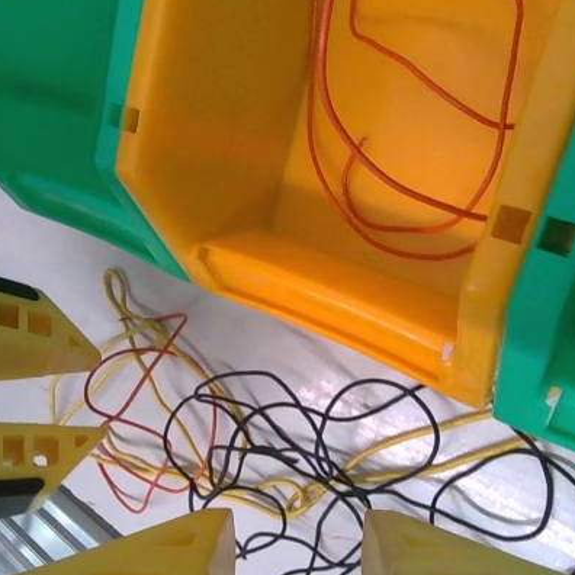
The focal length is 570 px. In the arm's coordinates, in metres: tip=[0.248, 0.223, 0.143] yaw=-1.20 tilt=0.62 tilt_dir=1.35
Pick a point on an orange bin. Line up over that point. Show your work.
Orange bin: at (219, 115)
Where the gripper would land: (456, 407)
Offset right in the image ≈ -0.079 m
Offset up in the image ≈ 0.092 m
Image right, in the arm's axes = (cos(yaw), sin(yaw)) = (cos(-1.20), sin(-1.20)) = (0.362, -0.932)
Image up, in the arm's axes = (-sin(yaw), cos(yaw)) = (0.932, 0.362)
Move = offset right × image right + offset up × image up = -0.079 × (0.362, -0.932) + 0.092 × (0.932, 0.362) = (0.057, 0.107) m
New position = tip + move = (0.248, 0.223) + (0.057, 0.107) = (0.305, 0.330) m
Length of the move = √(0.057² + 0.107²) = 0.121 m
Lined up already (within 0.02 m)? 0.121 ≥ 0.02, so no
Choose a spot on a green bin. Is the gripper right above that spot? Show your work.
Green bin: at (555, 347)
Where the gripper would land: (456, 407)
Offset right in the image ≈ 0.029 m
Offset up in the image ≈ 0.025 m
Image right, in the arm's axes = (cos(yaw), sin(yaw)) = (cos(-1.20), sin(-1.20)) = (0.362, -0.932)
Image up, in the arm's axes = (-sin(yaw), cos(yaw)) = (0.932, 0.362)
Move = offset right × image right + offset up × image up = 0.029 × (0.362, -0.932) + 0.025 × (0.932, 0.362) = (0.034, -0.018) m
New position = tip + move = (0.248, 0.223) + (0.034, -0.018) = (0.282, 0.205) m
Length of the move = √(0.034² + (-0.018)²) = 0.038 m
Lined up (within 0.02 m)? 0.038 ≥ 0.02, so no
